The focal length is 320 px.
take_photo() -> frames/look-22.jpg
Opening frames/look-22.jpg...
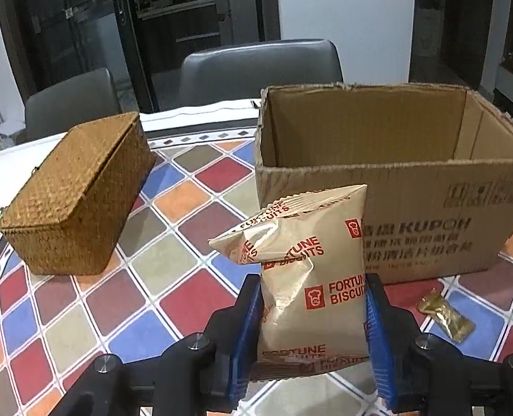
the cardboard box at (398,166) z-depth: 0.189 meters
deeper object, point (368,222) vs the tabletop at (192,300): The tabletop at (192,300)
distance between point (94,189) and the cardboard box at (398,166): 0.338 meters
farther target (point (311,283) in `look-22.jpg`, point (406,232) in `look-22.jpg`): Point (406,232) in `look-22.jpg`
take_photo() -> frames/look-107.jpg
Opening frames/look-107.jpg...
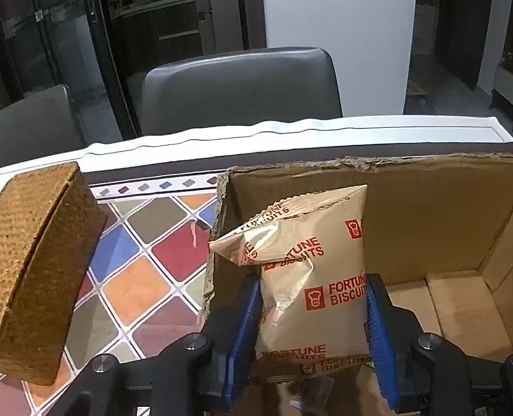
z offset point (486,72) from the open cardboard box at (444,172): 1.698 meters
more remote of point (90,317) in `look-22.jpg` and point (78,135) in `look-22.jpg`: Point (78,135) in `look-22.jpg`
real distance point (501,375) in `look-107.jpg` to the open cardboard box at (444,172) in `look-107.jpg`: 0.156 meters
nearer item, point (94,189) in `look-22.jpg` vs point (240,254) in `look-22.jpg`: Point (240,254) in `look-22.jpg`
